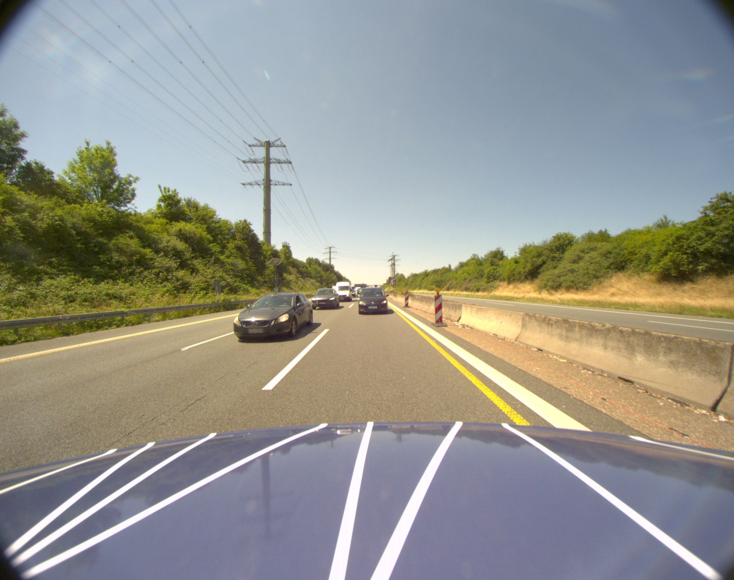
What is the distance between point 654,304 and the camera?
64.2 feet

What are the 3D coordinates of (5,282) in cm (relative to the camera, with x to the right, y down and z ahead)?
(-1648, -34, 1224)

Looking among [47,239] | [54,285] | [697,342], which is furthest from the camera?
[47,239]

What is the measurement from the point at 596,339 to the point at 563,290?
3751 cm

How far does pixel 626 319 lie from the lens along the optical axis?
47.4ft

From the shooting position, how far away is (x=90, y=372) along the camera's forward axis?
5.81m

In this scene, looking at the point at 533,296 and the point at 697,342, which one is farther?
the point at 533,296

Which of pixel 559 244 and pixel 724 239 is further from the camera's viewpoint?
pixel 559 244

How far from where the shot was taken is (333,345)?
304 inches

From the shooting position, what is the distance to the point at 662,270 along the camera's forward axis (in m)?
23.3

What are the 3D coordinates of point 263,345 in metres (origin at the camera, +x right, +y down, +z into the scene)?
(-3.15, 1.69, 8.04)

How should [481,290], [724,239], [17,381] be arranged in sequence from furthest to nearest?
[481,290] → [724,239] → [17,381]

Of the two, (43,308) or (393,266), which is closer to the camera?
(43,308)

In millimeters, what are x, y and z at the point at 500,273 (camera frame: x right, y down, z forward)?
(29115, -3637, 56409)

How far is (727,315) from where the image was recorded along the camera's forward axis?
1500cm

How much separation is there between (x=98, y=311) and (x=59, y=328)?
174 inches

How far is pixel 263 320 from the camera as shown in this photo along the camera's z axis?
26.0ft

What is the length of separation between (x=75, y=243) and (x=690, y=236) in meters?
46.1

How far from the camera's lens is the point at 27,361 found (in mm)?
6984

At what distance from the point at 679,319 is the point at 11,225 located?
1436 inches

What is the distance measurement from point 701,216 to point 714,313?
12149 mm

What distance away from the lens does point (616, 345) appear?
4235 millimetres

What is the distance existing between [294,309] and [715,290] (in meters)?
30.4
